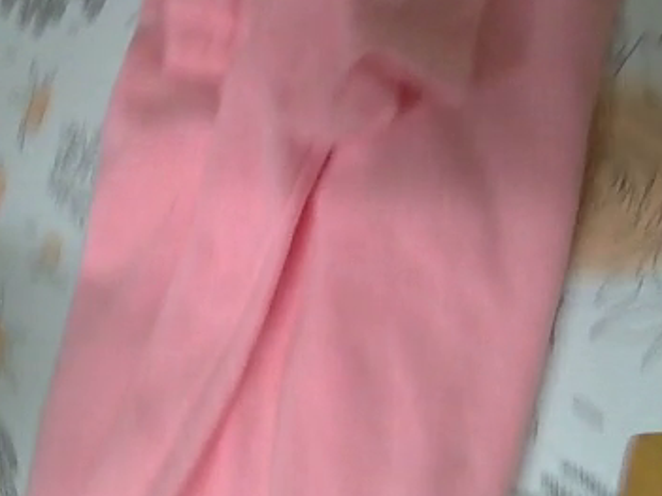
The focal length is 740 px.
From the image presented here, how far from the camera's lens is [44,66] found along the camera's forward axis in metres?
0.264

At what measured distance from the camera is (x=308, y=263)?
19.2 cm

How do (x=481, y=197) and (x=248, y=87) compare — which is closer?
(x=481, y=197)

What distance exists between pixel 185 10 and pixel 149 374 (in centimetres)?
11.0

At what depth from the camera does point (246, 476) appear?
0.201 metres

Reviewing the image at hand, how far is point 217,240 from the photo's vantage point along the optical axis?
0.663 feet

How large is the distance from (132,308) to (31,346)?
0.051m

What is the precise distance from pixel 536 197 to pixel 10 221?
0.188 m

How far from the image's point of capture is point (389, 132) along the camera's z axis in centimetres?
18.2

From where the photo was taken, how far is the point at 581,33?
0.573 ft

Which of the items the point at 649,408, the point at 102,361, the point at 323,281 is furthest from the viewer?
the point at 102,361

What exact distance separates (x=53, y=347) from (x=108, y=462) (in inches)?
1.86

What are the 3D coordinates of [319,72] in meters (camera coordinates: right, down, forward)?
(-0.003, -0.045, 0.187)

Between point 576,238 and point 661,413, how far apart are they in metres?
0.042

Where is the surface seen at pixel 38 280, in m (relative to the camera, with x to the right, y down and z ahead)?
(-0.102, 0.011, 0.255)

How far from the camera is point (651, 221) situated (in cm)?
17.0

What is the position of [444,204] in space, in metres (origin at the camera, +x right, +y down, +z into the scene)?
(0.027, -0.011, 0.179)

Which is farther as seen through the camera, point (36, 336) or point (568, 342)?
point (36, 336)

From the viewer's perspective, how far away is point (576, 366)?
174 millimetres

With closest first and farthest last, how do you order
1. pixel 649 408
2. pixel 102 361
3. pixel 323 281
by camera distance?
pixel 649 408 → pixel 323 281 → pixel 102 361

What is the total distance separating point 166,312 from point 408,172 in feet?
0.271

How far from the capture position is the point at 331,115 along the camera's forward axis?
0.607 ft

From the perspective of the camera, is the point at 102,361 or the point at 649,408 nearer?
the point at 649,408
